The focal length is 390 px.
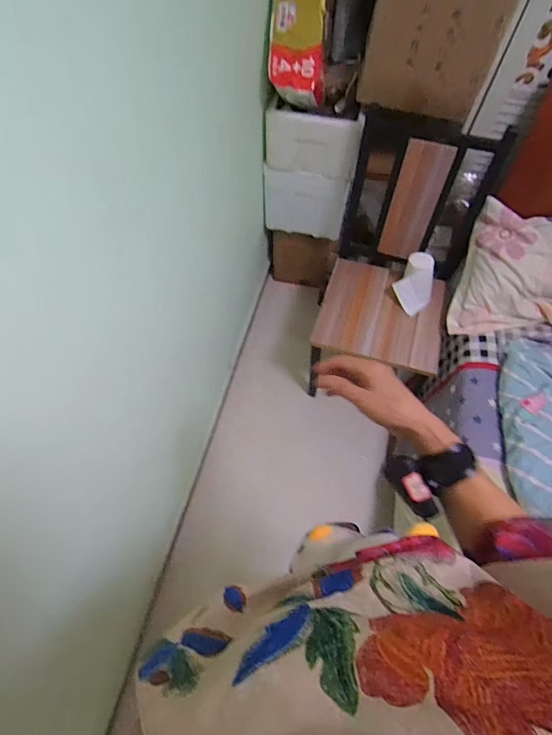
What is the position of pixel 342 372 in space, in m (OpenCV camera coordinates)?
(0.083, 0.006, 0.490)

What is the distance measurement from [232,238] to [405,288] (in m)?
0.662

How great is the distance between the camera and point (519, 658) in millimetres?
194

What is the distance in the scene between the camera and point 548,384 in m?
1.030

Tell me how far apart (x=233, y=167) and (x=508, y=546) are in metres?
1.341

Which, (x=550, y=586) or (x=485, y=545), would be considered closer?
(x=550, y=586)

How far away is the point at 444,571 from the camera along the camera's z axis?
0.297 metres

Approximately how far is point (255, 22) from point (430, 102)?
52.7 centimetres

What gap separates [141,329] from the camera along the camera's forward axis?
1.205m

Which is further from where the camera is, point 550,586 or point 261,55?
point 261,55

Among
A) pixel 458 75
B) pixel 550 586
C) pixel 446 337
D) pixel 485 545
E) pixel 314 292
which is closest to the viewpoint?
pixel 550 586

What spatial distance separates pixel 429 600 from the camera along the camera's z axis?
0.267m

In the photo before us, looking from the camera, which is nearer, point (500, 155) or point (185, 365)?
point (500, 155)

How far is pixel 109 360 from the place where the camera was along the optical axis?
1089 mm

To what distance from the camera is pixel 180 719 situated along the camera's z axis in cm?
23.8

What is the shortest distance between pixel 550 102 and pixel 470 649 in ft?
4.331

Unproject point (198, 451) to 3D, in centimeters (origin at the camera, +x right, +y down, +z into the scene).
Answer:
(-26.6, 28.9, 135.8)

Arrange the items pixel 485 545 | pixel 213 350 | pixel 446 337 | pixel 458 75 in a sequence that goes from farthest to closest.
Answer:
pixel 213 350 > pixel 446 337 > pixel 458 75 > pixel 485 545

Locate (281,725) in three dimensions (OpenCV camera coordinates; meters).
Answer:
(0.003, 0.195, 0.214)

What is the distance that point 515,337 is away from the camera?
1144 mm

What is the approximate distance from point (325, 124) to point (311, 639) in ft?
4.401

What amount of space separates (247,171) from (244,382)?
0.781 metres

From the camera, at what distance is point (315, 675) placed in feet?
0.753
